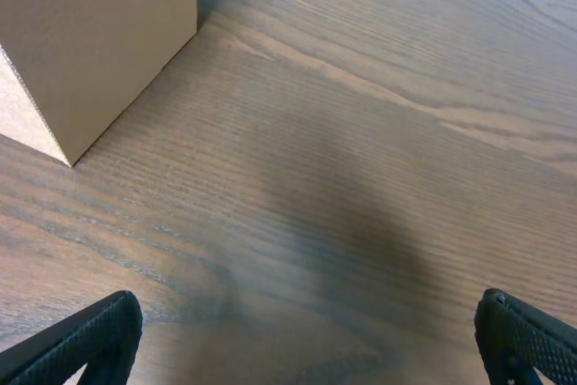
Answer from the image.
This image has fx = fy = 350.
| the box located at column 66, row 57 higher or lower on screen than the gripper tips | higher |
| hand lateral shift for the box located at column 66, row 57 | 11 centimetres left |
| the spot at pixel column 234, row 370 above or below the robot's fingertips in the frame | below |
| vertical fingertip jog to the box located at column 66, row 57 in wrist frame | 6 centimetres up |
